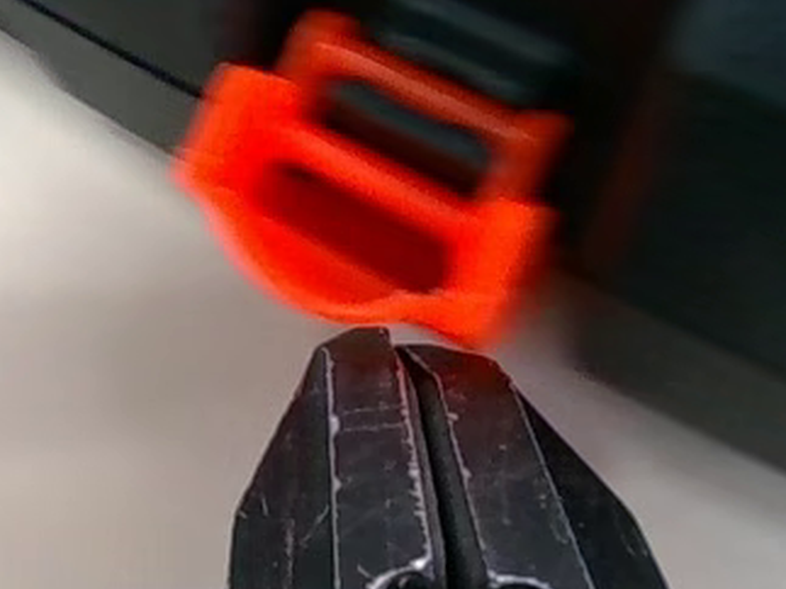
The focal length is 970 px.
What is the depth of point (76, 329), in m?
0.122
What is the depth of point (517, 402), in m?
0.085
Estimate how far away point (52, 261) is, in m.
0.127
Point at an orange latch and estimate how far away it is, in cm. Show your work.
Location: (295, 183)
Opposite edges: (311, 310), (422, 69)
Apparent size = sqrt((422 - 311)^2 + (310 - 69)^2) = 265 px
True size: about 2.3 cm
Distance from the camera = focal length * true size / apparent size = 970 * 2.3 / 265 = 8.4 cm
